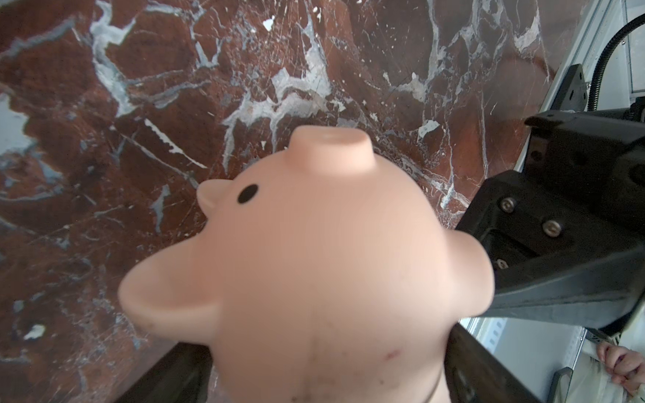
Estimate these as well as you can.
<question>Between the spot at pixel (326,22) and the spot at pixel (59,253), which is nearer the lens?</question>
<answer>The spot at pixel (59,253).</answer>
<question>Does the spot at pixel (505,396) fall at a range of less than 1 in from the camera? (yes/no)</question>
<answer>No.</answer>
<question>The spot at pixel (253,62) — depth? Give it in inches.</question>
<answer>~5.3 in.</answer>
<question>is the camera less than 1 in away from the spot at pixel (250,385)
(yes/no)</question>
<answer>No.</answer>
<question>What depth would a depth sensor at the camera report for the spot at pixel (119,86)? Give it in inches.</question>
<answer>~4.3 in.</answer>
